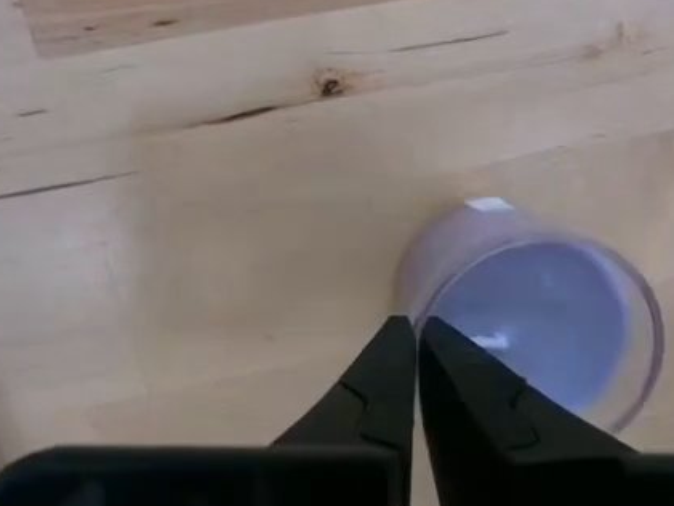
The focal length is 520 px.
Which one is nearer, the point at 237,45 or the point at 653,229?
the point at 237,45

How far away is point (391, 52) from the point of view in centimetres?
12.5

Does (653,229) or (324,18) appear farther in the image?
(653,229)

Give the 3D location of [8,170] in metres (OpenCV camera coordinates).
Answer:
(-0.077, -0.019, 0.126)

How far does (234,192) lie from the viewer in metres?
0.13

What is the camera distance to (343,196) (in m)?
0.13

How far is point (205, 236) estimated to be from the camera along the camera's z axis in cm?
13.3

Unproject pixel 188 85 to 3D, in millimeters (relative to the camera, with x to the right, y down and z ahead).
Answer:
(-35, -39, 124)

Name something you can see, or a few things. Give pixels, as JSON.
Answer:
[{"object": "purple candle", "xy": [535, 313]}]

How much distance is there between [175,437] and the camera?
147 millimetres

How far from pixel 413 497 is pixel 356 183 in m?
0.10

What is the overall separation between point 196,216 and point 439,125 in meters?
0.07

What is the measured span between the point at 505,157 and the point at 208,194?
76 millimetres

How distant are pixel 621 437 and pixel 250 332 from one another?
0.403ft

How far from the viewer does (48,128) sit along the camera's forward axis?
0.12m

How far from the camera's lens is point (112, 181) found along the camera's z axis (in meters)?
0.13

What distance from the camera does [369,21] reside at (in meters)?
0.12
